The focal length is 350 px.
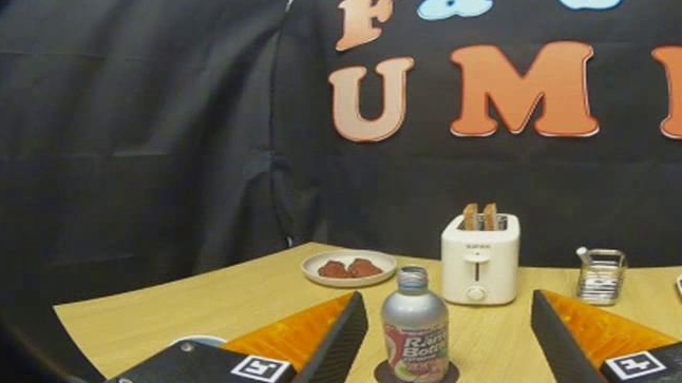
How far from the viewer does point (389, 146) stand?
90.9 cm

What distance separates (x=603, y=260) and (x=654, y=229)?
246 millimetres

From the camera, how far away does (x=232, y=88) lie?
1007mm

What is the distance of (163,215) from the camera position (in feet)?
2.870

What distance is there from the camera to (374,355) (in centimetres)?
37.5

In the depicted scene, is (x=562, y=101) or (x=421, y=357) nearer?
(x=421, y=357)

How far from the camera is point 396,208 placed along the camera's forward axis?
918 mm

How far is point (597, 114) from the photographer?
580 millimetres

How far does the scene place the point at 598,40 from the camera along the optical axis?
545mm

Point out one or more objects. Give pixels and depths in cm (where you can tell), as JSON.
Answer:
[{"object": "white toaster", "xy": [480, 261], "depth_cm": 47.3}, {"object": "plate", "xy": [347, 276], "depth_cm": 67.3}, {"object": "silver bottle", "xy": [415, 338], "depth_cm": 28.2}, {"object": "wire holder", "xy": [601, 274]}]

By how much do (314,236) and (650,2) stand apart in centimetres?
122.3

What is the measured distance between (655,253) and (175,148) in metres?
1.257

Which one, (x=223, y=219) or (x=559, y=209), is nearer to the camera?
(x=559, y=209)

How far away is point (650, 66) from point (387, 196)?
772 millimetres

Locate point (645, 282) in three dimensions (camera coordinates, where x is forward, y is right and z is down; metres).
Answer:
(0.437, 0.547, 0.212)

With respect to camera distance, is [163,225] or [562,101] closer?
[562,101]

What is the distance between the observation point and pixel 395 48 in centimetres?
86.3

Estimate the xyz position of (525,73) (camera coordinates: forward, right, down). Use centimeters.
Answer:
(66.6, 40.8, -31.6)
